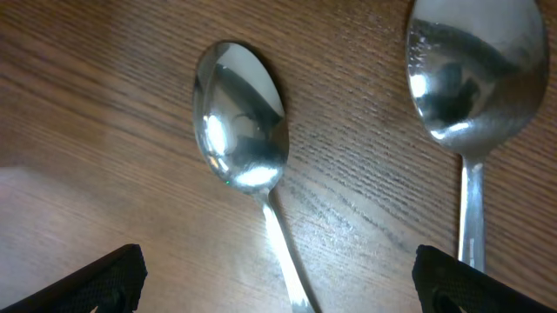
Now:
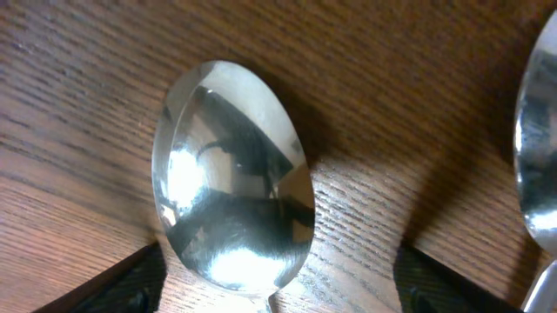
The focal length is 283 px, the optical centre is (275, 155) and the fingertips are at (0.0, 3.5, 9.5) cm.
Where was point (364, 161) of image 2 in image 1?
[322, 100]
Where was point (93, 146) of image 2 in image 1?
[160, 103]
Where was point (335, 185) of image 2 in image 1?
[307, 120]
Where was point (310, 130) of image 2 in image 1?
[284, 81]
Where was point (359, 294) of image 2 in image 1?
[341, 207]
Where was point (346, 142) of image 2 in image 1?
[308, 86]
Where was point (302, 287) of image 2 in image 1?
[299, 202]
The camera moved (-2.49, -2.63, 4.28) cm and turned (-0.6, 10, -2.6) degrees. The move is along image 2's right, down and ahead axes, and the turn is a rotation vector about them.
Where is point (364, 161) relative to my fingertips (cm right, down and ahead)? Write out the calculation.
Same point in image 1: (322, 100)
Lens distortion: small
Without the rotation = (322, 100) rotated by (0.6, -10, 2.6) degrees = (275, 99)
Shift in x = 275 - 364 = -89 px
Pixels from centre = 275 - 275 = 0 px
Depth = (focal length × move right - pixels from centre × move ahead) / shift = (283 × (-2.49) - 0 × 4.28) / (-89) = (-704.67 - 0) / (-89) = -704.67 / (-89) = 7.9 cm
Right of the camera = (x - centre x) × depth / focal length = (364 - 275) × 7.9 / 283 = 2.5 cm
Down from the camera = (y - centre y) × depth / focal length = (161 - 155) × 7.9 / 283 = 0.2 cm
Offset = (right, down, depth) - fingertips = (2.5, 0.2, 7.9) - (0.0, 3.5, 9.5) = (2.5, -3.3, -1.6) cm
Is that point where the fingertips would close? no
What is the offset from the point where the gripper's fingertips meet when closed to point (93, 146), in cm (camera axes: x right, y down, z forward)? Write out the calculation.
Same point in image 1: (160, 103)
Lens distortion: small
Without the rotation = (160, 103) rotated by (0.6, -10, 2.6) degrees = (100, 88)
Shift in y = 88 - 146 = -58 px
Pixels from centre = 88 - 155 = -67 px
Depth = (focal length × move down - pixels from centre × move ahead) / shift = (283 × (-2.63) - (-67) × 4.28) / (-58) = (-744.29 - (-286.76)) / (-58) = -457.53 / (-58) = 7.9 cm
Right of the camera = (x - centre x) × depth / focal length = (93 - 275) × 7.9 / 283 = -5.1 cm
Down from the camera = (y - centre y) × depth / focal length = (146 - 155) × 7.9 / 283 = -0.3 cm
Offset = (right, down, depth) - fingertips = (-5.1, -0.3, 7.9) - (0.0, 3.5, 9.5) = (-5.1, -3.8, -1.6) cm
Is that point where the fingertips would close? no
